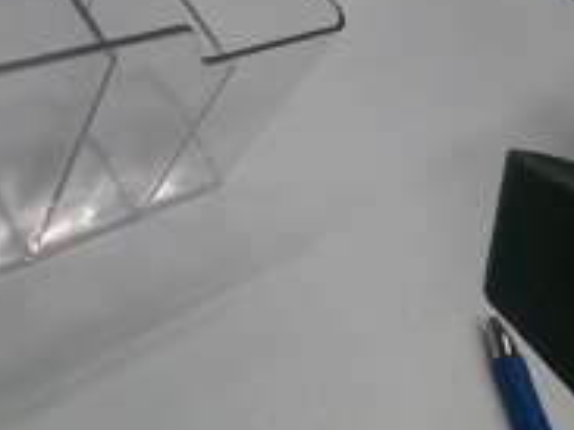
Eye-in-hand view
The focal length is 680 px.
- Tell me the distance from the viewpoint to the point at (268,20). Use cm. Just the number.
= 20.6
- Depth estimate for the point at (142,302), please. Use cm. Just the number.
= 21.6
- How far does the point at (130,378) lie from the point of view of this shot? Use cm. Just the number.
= 20.2
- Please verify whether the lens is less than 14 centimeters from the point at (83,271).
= no
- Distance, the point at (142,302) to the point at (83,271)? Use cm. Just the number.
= 2.2
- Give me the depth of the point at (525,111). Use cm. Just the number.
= 38.2
